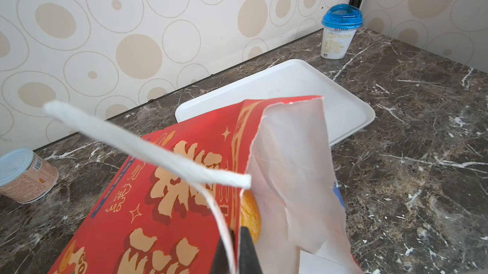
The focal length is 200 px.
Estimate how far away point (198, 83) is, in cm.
55.6
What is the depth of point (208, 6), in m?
0.50
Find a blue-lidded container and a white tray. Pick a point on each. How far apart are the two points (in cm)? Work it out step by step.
Blue-lidded container: pixel (343, 19), depth ≈ 49.5 cm
White tray: pixel (290, 79), depth ≈ 52.1 cm
Gap across the image ≈ 18.4 cm
Depth gap = 52.1 − 49.5 = 2.6 cm
Distance = √(gap across the image² + depth gap²) = √(18.4² + 2.6²) = 18.6 cm
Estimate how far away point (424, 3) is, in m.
0.58
